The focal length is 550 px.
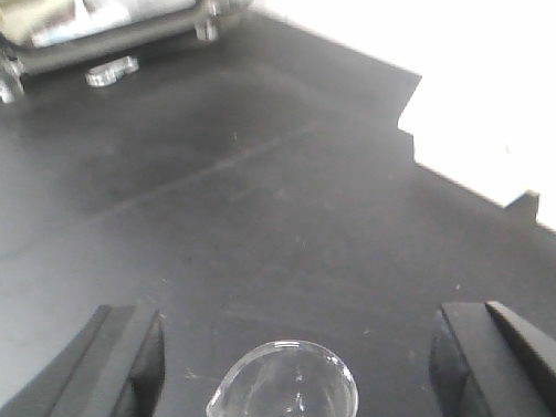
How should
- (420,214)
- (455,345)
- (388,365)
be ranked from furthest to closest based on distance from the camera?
(420,214)
(388,365)
(455,345)

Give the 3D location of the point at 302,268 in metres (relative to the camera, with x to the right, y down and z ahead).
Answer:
(0.024, 0.058, 0.532)

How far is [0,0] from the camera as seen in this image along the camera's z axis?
34.84 inches

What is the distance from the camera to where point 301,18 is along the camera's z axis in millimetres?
1072

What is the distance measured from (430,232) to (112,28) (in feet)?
2.173

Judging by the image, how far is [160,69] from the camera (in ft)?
3.100

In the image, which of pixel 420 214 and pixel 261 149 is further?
pixel 261 149

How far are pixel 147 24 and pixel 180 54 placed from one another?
0.074m

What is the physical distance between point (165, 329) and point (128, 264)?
9.9cm

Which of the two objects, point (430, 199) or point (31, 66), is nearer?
point (430, 199)

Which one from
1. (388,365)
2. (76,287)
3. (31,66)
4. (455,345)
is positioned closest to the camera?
(455,345)

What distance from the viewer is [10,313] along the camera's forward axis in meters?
0.509

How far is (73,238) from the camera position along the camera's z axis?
23.20 inches

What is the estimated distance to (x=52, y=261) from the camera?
562 mm

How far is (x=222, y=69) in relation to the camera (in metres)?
0.933

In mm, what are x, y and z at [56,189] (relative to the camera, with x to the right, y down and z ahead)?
(-263, -23, 666)

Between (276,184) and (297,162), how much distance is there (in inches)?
2.16

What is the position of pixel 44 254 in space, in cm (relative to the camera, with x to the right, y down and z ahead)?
(-23.7, 4.7, 57.1)

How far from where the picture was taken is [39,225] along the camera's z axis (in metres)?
0.612

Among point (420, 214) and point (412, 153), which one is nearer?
point (420, 214)

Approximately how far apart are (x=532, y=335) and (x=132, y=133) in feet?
2.394

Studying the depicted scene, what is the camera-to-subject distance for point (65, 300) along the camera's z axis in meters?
0.517

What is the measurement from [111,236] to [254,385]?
12.45 inches
